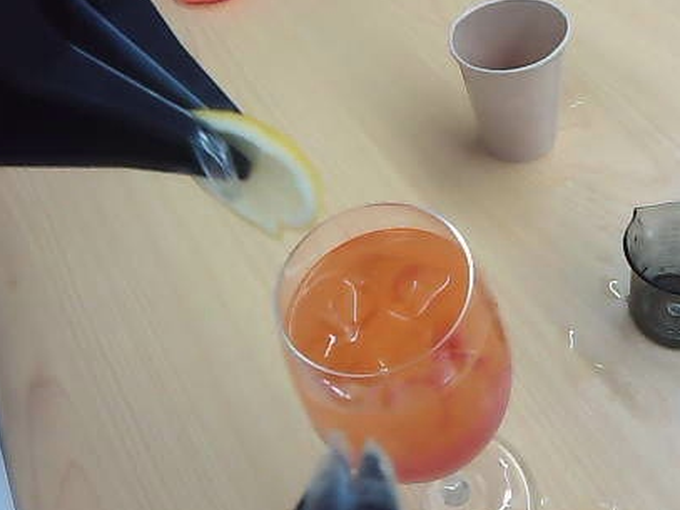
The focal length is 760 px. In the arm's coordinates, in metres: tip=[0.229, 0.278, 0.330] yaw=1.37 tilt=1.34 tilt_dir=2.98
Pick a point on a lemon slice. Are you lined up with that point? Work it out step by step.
Lemon slice: at (269, 173)
Where the gripper would land if lowered straight down: below the image
Offset right in the image ≈ -0.047 m
Offset up in the image ≈ 0.112 m
Image right, in the arm's axes = (cos(yaw), sin(yaw)) = (cos(1.37), sin(1.37)) = (0.199, 0.980)
Image up, in the arm's axes = (-sin(yaw), cos(yaw)) = (-0.980, 0.199)
Move = offset right · image right + offset up · image up = -0.047 · (0.199, 0.980) + 0.112 · (-0.980, 0.199) = (-0.119, -0.024) m
Target = tip + move = (0.229, 0.278) + (-0.119, -0.024) = (0.110, 0.254) m
Distance to move = √((-0.119)² + (-0.024)²) = 0.121 m
Lined up (within 0.02 m)? 0.121 ≥ 0.02, so no
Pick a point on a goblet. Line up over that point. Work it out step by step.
Goblet: at (393, 343)
Where the gripper would land if lowered straight down: below the image
Offset right in the image ≈ -0.021 m
Offset up in the image ≈ 0.091 m
Image right, in the arm's axes = (cos(yaw), sin(yaw)) = (cos(1.37), sin(1.37)) = (0.199, 0.980)
Image up, in the arm's axes = (-sin(yaw), cos(yaw)) = (-0.980, 0.199)
Move = offset right · image right + offset up · image up = -0.021 · (0.199, 0.980) + 0.091 · (-0.980, 0.199) = (-0.093, -0.002) m
Target = tip + move = (0.229, 0.278) + (-0.093, -0.002) = (0.136, 0.276) m
Distance to move = √((-0.093)² + (-0.002)²) = 0.093 m
Lined up before the move (within 0.02 m)? 0.093 ≥ 0.02, so no
